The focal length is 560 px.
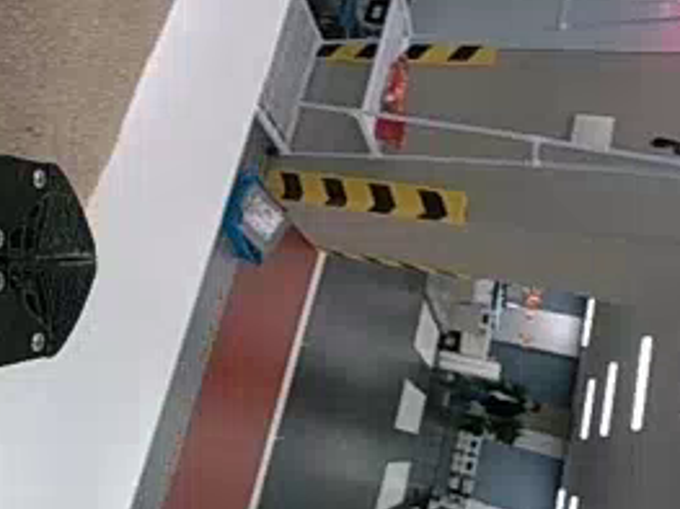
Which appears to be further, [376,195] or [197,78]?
[376,195]

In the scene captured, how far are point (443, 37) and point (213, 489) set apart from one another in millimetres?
2174

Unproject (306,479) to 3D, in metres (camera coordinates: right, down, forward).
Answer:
(-0.227, 1.466, 3.641)

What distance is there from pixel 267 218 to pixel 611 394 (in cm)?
883.8

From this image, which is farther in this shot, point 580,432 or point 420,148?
point 580,432

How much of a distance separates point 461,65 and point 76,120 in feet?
7.102

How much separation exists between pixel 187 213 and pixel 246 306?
2120mm

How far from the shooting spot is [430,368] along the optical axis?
7925 millimetres

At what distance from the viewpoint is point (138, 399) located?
1.259 ft

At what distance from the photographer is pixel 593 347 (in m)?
11.334

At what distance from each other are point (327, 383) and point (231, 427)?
120.9 cm

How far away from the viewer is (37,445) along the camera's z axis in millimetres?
302

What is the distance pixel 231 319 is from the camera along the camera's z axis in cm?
237.4

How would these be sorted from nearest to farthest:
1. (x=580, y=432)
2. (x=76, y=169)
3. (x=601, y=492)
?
1. (x=76, y=169)
2. (x=601, y=492)
3. (x=580, y=432)

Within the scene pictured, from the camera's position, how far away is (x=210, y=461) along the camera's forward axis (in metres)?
2.413

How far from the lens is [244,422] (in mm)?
2660

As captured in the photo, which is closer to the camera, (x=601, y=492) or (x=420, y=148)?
(x=420, y=148)

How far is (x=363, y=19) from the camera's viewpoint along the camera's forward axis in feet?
7.925

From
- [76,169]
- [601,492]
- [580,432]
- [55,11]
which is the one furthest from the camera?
[580,432]

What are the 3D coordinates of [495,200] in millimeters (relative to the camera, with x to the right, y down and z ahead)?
(533, -189, 2021)

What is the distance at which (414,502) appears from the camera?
339.04 inches

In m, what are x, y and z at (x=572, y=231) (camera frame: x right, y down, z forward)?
(0.758, -0.077, 1.931)

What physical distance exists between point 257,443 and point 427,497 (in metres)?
8.064
